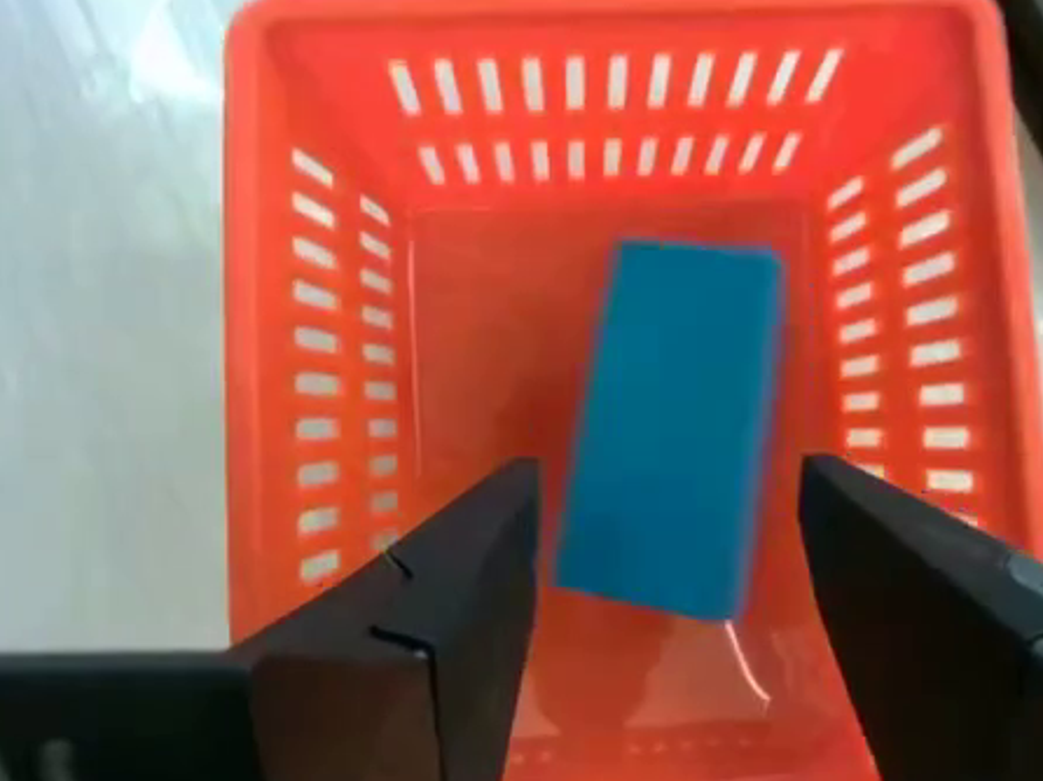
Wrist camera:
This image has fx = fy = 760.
I'm about to grab the blue bar. How wide is it?

roughly 3.2 cm

Figure out the length of the blue bar.

It comes to about 6.3 cm.

How far into the scene is the orange tray, counting from the camera?

It's 12.1 cm away.

If I'm looking through this camera, how far away is the blue bar?

13.1 cm from the camera.

